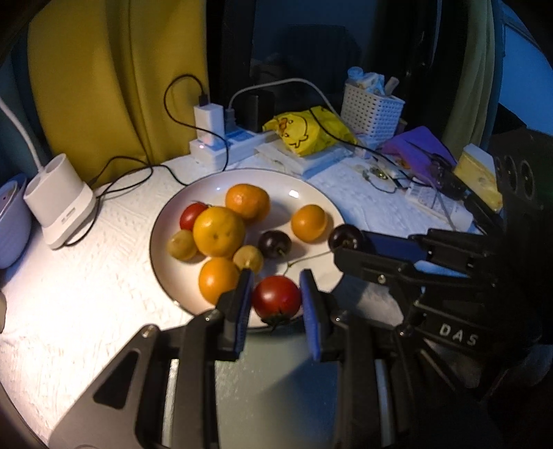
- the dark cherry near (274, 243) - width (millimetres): 28
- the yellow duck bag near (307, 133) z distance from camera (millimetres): 273
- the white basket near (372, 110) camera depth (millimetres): 316
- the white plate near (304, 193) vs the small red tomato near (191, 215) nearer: small red tomato
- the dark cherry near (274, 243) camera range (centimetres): 17.2
